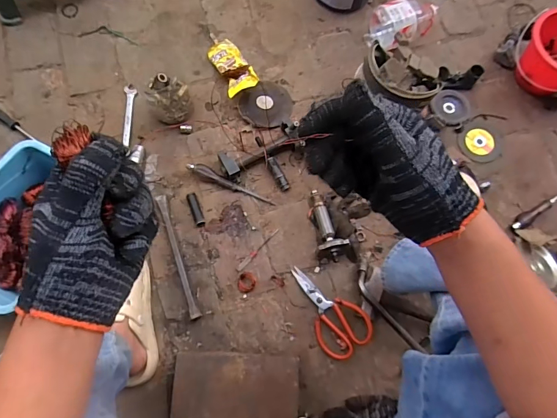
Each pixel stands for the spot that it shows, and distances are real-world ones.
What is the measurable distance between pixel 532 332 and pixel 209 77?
31.68 inches

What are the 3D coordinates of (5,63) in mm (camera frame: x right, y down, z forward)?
(-609, -325, 850)

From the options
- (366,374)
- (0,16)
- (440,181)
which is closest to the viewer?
(440,181)

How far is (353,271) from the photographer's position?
0.787 metres

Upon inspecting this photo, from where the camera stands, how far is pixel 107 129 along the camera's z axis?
0.840 m

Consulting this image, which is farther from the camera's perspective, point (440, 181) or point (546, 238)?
point (546, 238)

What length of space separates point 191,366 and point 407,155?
23.60 inches

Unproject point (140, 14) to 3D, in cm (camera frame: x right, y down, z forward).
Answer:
(-32.7, -46.2, 90.6)

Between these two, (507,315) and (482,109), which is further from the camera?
(482,109)

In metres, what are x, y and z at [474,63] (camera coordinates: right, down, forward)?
(0.461, -0.343, 0.898)

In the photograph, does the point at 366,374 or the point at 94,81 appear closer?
the point at 366,374

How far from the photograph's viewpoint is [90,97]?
85.5 cm

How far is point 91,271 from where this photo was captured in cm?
24.7

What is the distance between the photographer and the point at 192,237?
2.611ft

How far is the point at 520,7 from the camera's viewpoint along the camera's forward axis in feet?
3.106

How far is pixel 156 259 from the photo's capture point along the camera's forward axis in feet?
2.565

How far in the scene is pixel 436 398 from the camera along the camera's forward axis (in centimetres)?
39.2

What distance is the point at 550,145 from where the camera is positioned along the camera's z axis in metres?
0.881

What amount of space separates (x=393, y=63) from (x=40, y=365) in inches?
28.14

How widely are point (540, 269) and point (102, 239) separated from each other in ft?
2.887

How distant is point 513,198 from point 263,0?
29.32 inches

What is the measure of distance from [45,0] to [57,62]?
0.167 metres

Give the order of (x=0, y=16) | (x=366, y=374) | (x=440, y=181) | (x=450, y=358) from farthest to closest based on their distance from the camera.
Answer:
(x=0, y=16) > (x=366, y=374) > (x=450, y=358) > (x=440, y=181)
